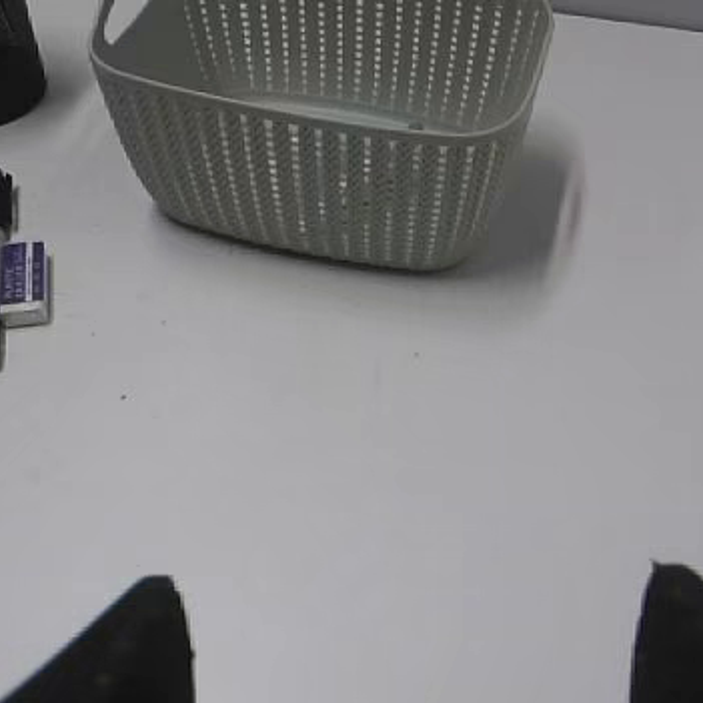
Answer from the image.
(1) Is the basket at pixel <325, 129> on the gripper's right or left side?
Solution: left
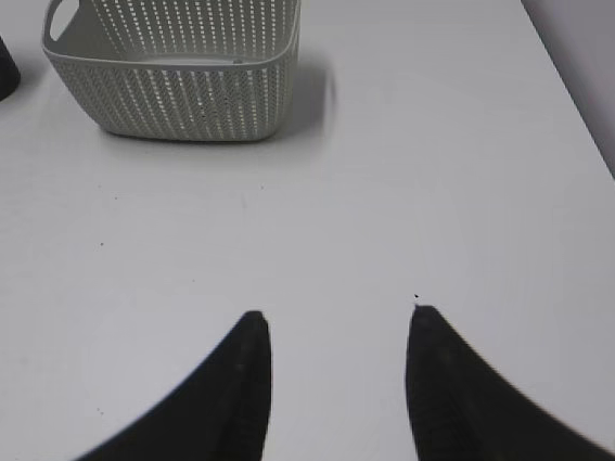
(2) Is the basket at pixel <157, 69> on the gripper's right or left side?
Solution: left
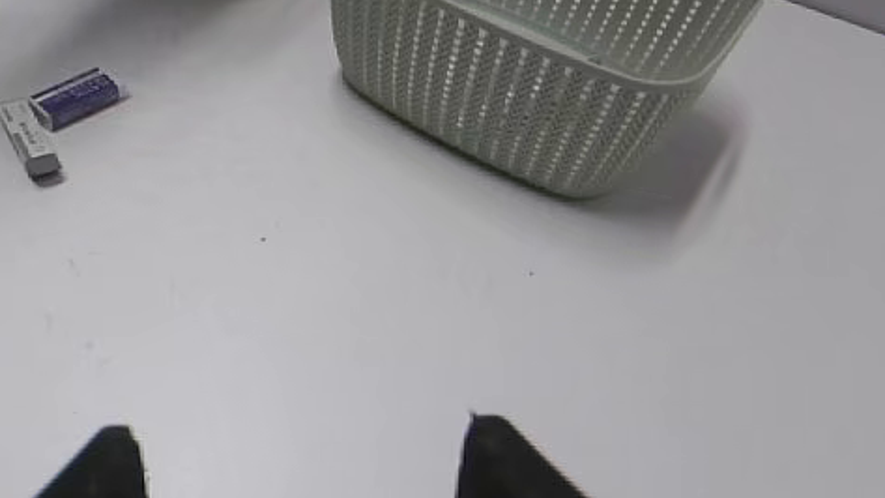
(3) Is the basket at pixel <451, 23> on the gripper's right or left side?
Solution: right
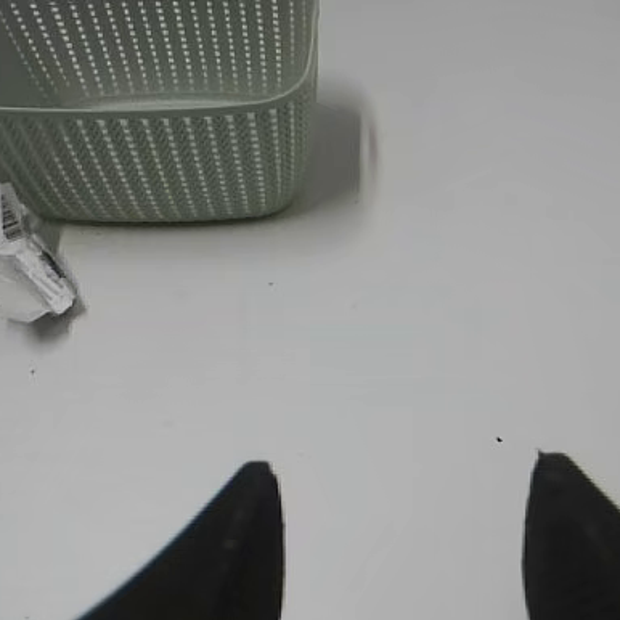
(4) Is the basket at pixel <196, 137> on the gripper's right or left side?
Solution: left
